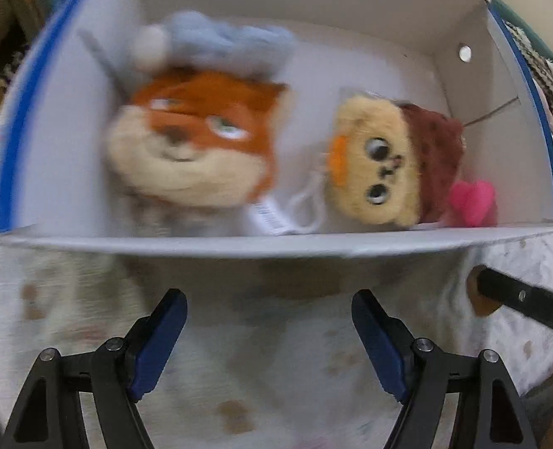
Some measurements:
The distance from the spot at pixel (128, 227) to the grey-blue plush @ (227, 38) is 139 millimetres.
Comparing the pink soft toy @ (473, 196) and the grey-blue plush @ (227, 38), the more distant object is the pink soft toy.
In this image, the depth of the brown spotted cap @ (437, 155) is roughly 142 millimetres.
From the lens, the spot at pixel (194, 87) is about 130 millimetres away.
